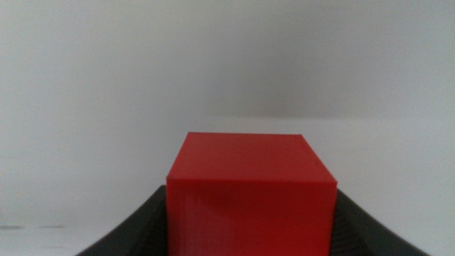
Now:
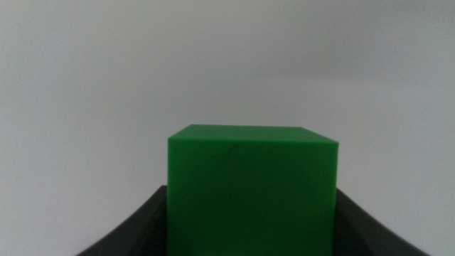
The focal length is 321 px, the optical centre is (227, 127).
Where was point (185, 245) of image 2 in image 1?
moved
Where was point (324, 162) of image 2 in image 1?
moved
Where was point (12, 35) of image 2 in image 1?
out of view
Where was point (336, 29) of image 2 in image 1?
out of view
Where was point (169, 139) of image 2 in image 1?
moved
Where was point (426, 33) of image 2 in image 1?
out of view
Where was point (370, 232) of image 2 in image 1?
on the gripper
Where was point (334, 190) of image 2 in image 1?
on the gripper
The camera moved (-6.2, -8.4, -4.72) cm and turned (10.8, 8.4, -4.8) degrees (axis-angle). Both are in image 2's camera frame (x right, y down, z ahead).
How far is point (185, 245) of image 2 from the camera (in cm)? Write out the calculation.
Match in image 1: it moved, so can't triangulate
Depth ≈ 10.5 cm
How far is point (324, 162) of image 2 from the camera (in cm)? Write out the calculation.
Match in image 1: it moved, so can't triangulate
Depth ≈ 10.8 cm
